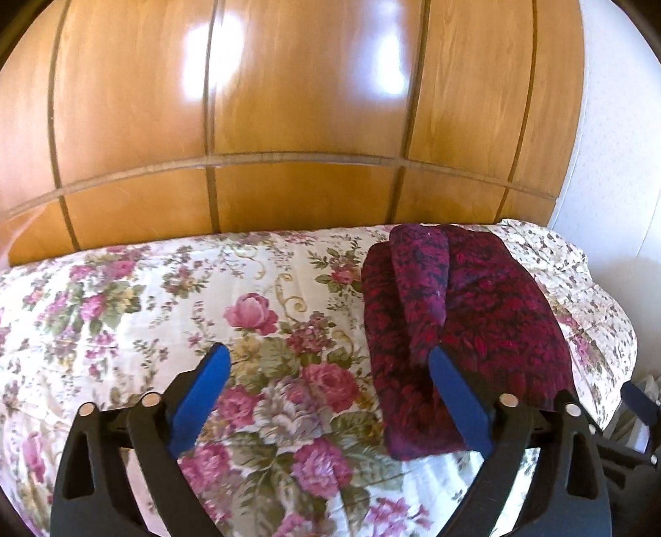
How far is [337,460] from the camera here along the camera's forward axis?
7.08 inches

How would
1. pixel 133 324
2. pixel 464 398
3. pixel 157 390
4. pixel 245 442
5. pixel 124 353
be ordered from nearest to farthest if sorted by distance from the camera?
pixel 464 398
pixel 245 442
pixel 157 390
pixel 124 353
pixel 133 324

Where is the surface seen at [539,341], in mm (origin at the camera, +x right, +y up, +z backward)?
(174, -59, -158)

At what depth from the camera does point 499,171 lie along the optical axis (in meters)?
0.60

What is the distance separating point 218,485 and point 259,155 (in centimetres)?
50.1

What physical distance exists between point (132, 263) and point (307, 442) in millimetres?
402

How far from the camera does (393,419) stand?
0.16 metres

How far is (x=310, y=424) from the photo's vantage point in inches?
8.13

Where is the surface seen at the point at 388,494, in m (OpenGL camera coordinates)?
(0.049, -0.190, -0.153)

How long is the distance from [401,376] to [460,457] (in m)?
0.12

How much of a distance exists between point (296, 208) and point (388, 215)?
22.1cm

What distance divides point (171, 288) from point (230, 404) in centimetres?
20.6

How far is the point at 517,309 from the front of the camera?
0.617ft

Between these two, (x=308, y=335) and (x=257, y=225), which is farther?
(x=257, y=225)

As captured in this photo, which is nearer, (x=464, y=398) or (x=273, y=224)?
(x=464, y=398)

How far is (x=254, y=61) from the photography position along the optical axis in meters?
0.34

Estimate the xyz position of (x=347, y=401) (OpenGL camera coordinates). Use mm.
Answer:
(16, -129, -230)

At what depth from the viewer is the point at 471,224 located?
634 mm

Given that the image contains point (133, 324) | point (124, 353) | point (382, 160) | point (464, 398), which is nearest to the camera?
point (464, 398)

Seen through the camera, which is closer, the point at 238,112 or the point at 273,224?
the point at 238,112

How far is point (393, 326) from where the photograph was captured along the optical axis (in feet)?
0.73

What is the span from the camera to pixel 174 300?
1.019ft

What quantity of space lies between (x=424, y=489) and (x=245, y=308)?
28.7cm
